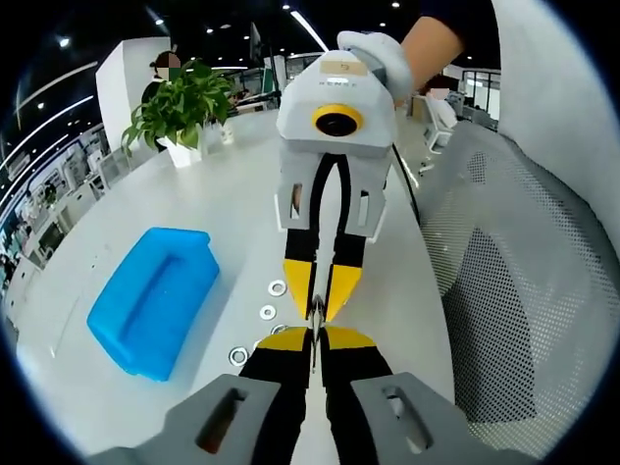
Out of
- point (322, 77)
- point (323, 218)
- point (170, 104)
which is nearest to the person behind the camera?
point (322, 77)

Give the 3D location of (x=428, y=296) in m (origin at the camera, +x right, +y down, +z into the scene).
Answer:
(0.120, 0.065, 0.178)

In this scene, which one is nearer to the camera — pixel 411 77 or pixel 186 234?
pixel 411 77

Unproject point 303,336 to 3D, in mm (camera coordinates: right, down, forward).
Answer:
(-4, 55, 100)

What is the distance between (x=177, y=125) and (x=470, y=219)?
0.680 m

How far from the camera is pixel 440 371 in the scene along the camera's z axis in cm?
11.9

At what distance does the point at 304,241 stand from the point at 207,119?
0.617m

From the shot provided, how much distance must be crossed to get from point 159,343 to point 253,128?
100.3cm

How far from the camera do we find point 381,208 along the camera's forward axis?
14.2 cm

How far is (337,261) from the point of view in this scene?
0.464 ft

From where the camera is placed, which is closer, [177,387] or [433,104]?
[177,387]

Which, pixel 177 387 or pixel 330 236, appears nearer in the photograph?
pixel 177 387

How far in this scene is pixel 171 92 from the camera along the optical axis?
0.400m

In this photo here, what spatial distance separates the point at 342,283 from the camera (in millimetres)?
141

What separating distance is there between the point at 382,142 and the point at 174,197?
0.470 metres

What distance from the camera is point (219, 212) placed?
33.2 cm

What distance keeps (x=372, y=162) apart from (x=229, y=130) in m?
0.722

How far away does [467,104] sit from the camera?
3.363 m

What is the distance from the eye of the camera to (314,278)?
5.92 inches

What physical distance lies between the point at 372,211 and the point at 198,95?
0.594 metres

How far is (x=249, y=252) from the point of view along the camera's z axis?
252 mm

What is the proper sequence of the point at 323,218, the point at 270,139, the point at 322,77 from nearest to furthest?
the point at 322,77
the point at 323,218
the point at 270,139

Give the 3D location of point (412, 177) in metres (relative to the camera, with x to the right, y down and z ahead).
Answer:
(1.088, -0.593, 1.960)
